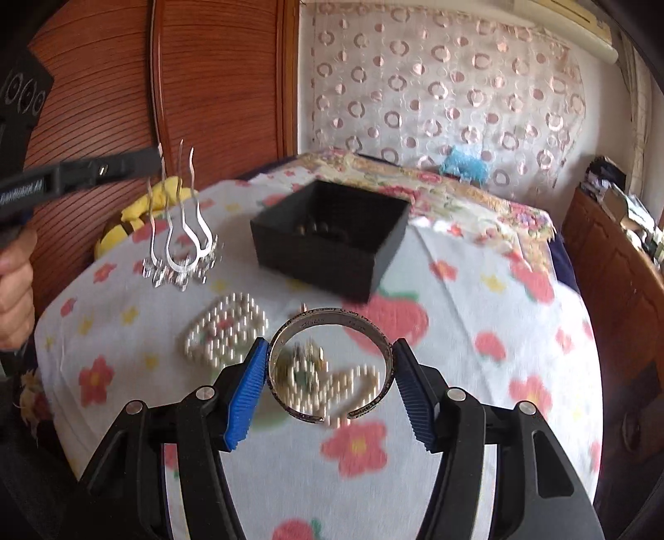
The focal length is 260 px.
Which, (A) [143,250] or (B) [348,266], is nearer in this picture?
(B) [348,266]

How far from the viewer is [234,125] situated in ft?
3.063

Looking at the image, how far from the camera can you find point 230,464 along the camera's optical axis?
126 millimetres

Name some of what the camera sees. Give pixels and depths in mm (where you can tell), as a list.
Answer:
- silver wavy-pronged hair comb [179, 233]: 324 mm
- open silver metal cuff bracelet [330, 368]
- strawberry-print tablecloth [474, 370]: 179 mm
- black square cardboard box [332, 237]

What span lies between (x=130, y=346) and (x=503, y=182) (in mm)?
2212

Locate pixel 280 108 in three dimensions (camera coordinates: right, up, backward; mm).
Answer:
(-268, 913, -1119)

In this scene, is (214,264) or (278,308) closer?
(278,308)

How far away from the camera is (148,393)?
154 millimetres

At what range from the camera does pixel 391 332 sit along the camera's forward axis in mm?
210

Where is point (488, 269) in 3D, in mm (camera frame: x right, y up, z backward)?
(197, 13, -276)

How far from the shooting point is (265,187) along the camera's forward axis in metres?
0.434

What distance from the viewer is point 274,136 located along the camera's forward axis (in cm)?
119.9

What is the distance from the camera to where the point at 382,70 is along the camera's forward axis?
1.459m

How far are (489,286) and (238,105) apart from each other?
1177mm

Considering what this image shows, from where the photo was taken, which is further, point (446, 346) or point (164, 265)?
point (164, 265)

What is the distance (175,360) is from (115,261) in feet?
0.758

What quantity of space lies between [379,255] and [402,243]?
0.118m

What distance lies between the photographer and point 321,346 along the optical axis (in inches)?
7.87
